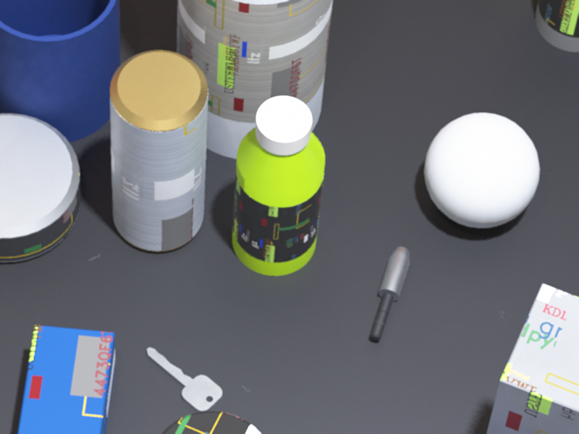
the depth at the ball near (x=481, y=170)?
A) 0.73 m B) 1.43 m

B) 1.43 m

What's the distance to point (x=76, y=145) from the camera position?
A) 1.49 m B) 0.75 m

A) 1.49 m

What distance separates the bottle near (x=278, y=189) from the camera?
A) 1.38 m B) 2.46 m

A) 1.38 m

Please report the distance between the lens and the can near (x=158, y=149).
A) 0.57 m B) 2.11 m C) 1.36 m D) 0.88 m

C) 1.36 m

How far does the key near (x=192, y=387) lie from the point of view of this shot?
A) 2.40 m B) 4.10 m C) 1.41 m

C) 1.41 m

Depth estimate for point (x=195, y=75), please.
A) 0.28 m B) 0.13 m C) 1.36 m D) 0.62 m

C) 1.36 m

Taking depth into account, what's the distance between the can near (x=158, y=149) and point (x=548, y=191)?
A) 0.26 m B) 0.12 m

A) 0.26 m

